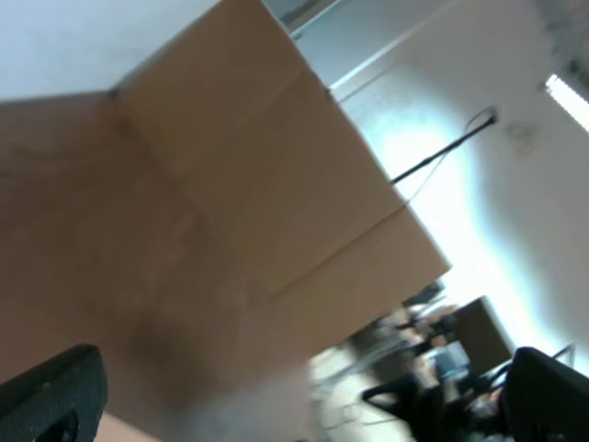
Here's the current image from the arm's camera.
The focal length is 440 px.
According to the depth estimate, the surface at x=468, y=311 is 105.6 in from the camera.
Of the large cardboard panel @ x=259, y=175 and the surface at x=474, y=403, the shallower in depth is the surface at x=474, y=403.
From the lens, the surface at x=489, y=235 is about 145.7 in away.
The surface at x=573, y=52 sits 121.6 in from the camera.
